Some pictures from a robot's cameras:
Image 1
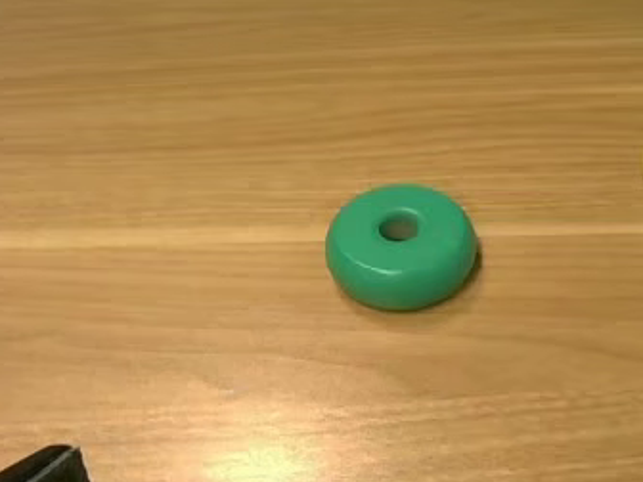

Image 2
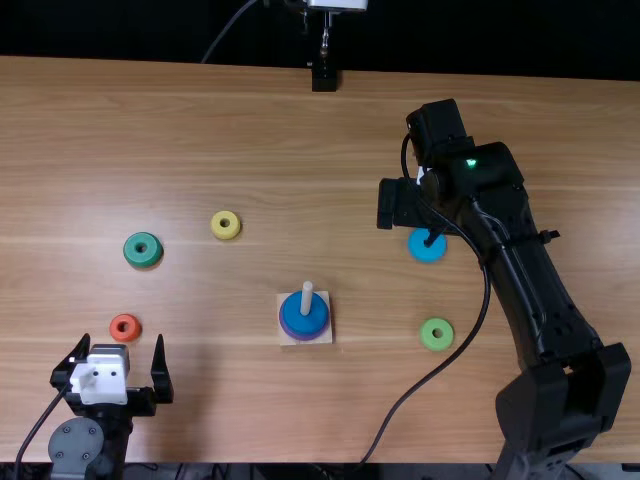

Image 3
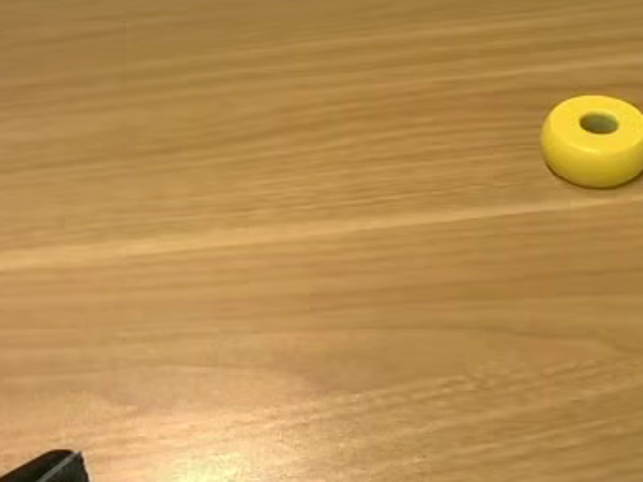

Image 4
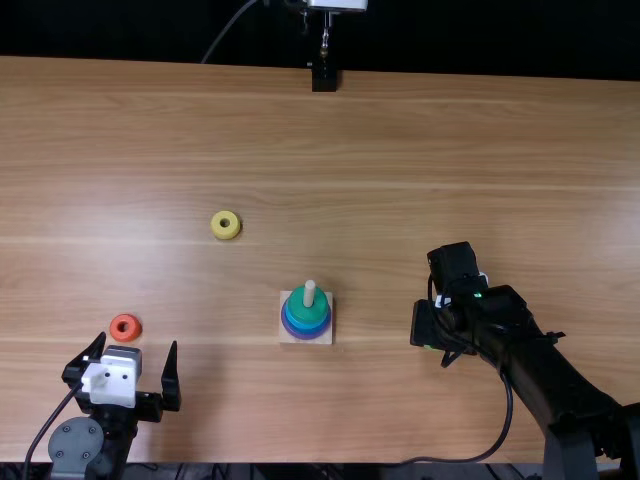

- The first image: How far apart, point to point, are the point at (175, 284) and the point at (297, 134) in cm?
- 10.6 cm
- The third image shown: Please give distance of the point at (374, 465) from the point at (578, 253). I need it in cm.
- 11.9 cm
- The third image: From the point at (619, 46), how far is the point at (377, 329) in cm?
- 23.1 cm
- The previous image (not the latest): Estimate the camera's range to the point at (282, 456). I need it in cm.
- 23.9 cm
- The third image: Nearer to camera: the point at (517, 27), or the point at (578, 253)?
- the point at (578, 253)
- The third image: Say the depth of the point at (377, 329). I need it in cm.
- 27.1 cm
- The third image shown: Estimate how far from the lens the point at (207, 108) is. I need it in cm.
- 39.1 cm
